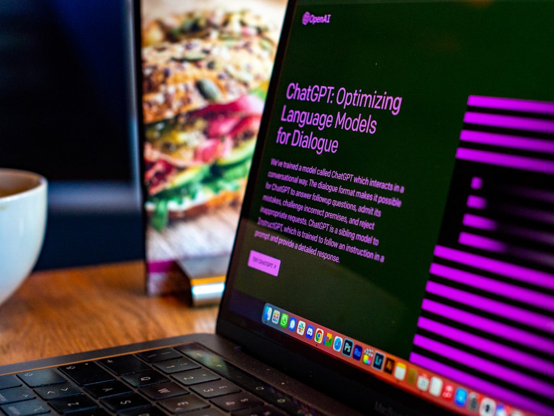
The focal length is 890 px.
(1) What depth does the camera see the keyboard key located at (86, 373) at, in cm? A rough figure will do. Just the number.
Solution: 40
